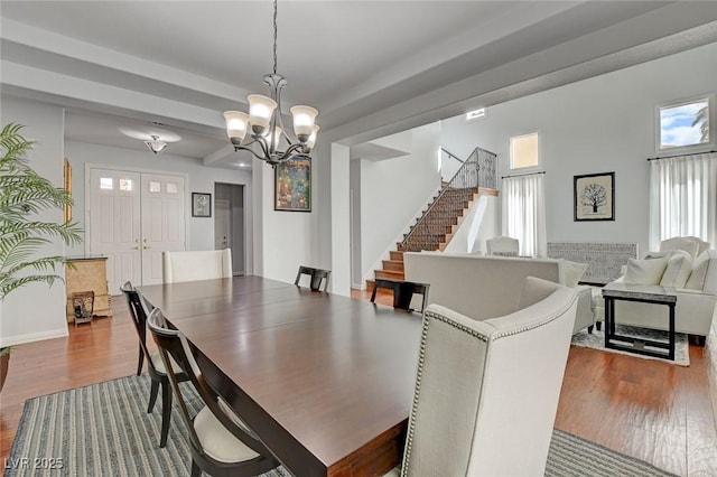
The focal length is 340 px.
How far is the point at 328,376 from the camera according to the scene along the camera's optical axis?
1017 millimetres

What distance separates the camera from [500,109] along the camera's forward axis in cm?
866

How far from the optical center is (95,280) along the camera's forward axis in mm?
4469

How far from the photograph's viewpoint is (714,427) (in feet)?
6.37

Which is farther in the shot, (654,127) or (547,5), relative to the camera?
(654,127)

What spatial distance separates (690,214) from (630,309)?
4165 mm

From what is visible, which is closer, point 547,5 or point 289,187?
point 547,5

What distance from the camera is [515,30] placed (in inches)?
94.3

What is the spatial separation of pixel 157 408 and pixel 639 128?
8.75 meters

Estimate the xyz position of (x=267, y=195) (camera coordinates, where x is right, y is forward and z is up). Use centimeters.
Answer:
(-120, 447, 57)

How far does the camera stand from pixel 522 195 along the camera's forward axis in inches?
319

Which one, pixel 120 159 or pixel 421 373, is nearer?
pixel 421 373

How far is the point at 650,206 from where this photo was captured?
646 centimetres

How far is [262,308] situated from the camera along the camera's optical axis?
6.26 ft

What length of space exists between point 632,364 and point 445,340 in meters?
3.17

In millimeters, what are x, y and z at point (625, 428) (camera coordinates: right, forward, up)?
(1529, 1946, -1087)

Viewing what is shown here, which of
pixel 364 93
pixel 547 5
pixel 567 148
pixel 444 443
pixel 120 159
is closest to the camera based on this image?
pixel 444 443

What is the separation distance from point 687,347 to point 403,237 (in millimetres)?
4882

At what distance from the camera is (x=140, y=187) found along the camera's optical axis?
6207mm

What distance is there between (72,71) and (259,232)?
2.39 m

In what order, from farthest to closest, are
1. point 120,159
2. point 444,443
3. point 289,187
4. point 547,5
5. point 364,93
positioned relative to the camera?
point 120,159 → point 289,187 → point 364,93 → point 547,5 → point 444,443

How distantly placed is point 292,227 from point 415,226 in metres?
3.56

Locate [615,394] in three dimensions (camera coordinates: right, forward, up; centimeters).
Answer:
(177, 234, -107)
